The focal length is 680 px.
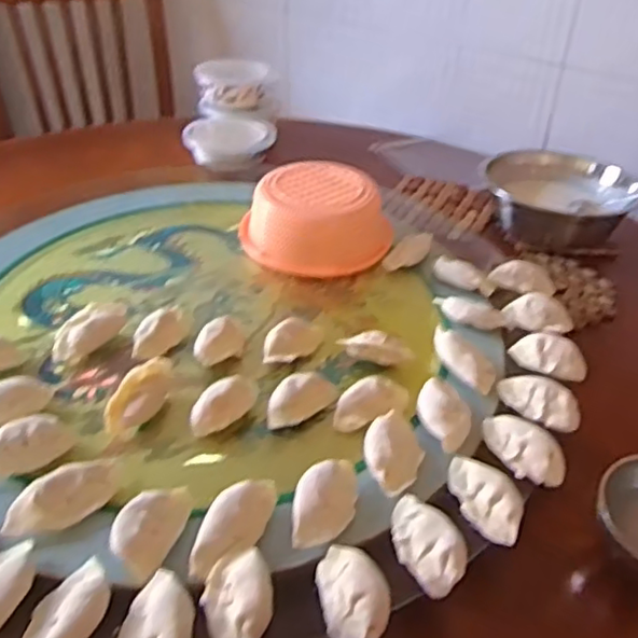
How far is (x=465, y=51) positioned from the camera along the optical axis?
128.7 centimetres

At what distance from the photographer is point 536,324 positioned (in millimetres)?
651

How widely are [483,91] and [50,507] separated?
1.123 m

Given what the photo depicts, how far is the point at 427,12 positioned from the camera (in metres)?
1.288

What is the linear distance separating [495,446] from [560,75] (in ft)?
3.054

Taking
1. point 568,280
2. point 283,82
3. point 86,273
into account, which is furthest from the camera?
point 283,82

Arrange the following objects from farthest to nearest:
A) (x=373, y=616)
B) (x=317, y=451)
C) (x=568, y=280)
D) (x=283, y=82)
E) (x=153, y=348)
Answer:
(x=283, y=82)
(x=568, y=280)
(x=153, y=348)
(x=317, y=451)
(x=373, y=616)

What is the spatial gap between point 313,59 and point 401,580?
1244 millimetres

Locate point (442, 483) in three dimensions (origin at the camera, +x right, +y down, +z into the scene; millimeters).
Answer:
(95, 127, 516)

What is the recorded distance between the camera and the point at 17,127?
4.902 ft

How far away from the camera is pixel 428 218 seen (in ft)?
2.950

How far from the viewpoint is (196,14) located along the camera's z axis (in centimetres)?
154.3

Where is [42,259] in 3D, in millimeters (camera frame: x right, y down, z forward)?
(-290, -63, 727)

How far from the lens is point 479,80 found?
129.5 cm

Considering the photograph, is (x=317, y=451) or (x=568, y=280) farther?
(x=568, y=280)

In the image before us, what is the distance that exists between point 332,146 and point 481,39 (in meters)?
0.433

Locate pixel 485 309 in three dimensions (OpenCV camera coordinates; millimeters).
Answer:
(163, -9, 654)

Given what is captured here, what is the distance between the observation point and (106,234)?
30.71 inches

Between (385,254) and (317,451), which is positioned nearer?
(317,451)

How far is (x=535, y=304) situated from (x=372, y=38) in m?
0.896

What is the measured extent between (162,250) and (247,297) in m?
0.132

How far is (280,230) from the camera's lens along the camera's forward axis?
0.721 meters

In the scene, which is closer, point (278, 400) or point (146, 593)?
point (146, 593)
